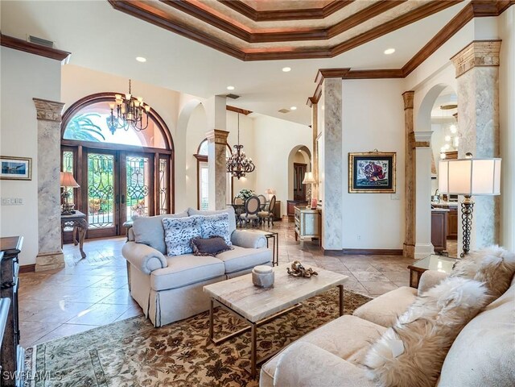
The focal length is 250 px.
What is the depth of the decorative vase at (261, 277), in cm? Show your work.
Opposite edges: (263, 264), (263, 288)
Actual span ≈ 19.2 cm
Apparent span = 288 - 264 = 24 px
Depth = focal length × actual span / apparent span = 250 × 19.2 / 24 = 200.0 cm
